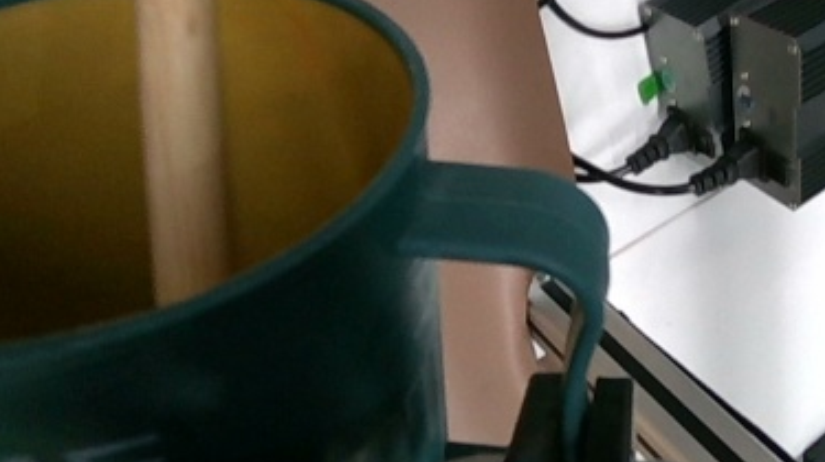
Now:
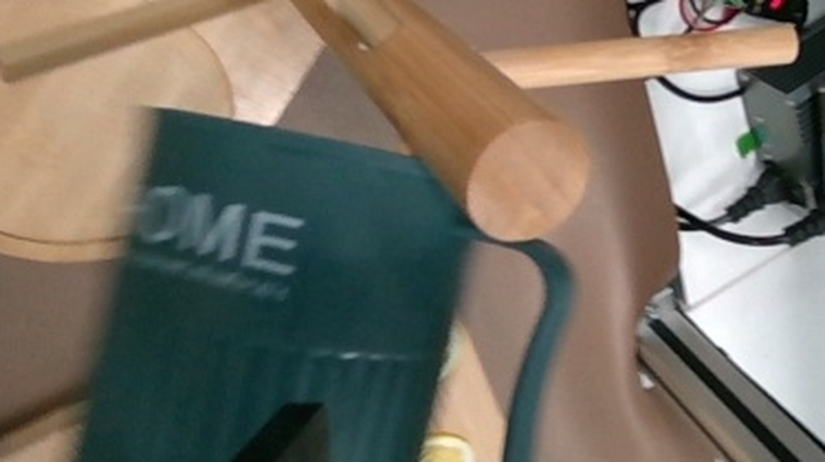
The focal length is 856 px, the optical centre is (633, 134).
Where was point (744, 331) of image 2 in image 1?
[646, 295]
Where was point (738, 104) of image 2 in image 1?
[640, 43]
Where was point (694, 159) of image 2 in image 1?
[592, 103]
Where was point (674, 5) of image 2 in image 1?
out of view
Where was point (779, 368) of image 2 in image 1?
[683, 335]
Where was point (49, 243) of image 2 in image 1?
out of view
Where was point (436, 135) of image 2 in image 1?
moved
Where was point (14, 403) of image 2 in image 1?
out of view
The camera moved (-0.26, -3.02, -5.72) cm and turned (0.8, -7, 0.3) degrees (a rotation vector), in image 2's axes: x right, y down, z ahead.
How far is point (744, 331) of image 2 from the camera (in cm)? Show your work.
Match in image 1: (646, 295)
Lens distortion: small
Without the rotation = (646, 295) rotated by (-0.8, 7, -0.3) degrees = (752, 309)
Disparity in y = 309 - 331 = -22 px
Pixels from centre = 309 - 134 = 175 px
Depth = (focal length * move down - pixels from centre * move ahead) / disparity = (856 * (-3.02) - 175 * (-5.72)) / (-22) = (-2585.12 - (-1001)) / (-22) = -1584.12 / (-22) = 72.0 cm
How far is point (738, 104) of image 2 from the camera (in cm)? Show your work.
Match in image 1: (640, 43)
Lens distortion: small
Without the rotation = (640, 43) rotated by (-0.8, 7, -0.3) degrees = (745, 54)
Disparity in y = 54 - 104 = -50 px
Pixels from centre = 54 - 134 = -80 px
Depth = (focal length * move down - pixels from centre * move ahead) / disparity = (856 * (-3.02) - (-80) * (-5.72)) / (-50) = (-2585.12 - 457.6) / (-50) = -3042.72 / (-50) = 60.9 cm
